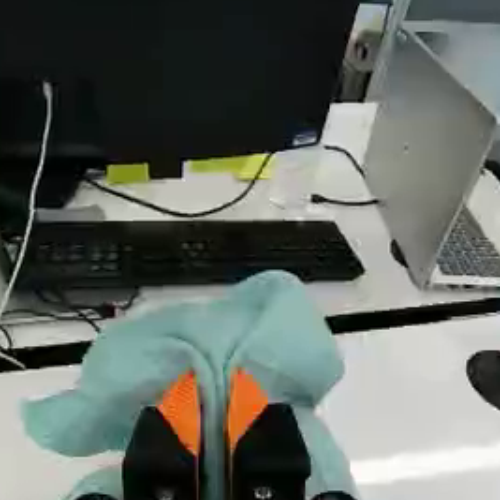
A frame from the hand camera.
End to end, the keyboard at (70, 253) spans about 41.5 centimetres.
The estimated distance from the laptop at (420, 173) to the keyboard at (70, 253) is 45.3 centimetres.
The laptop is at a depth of 57.3 centimetres.
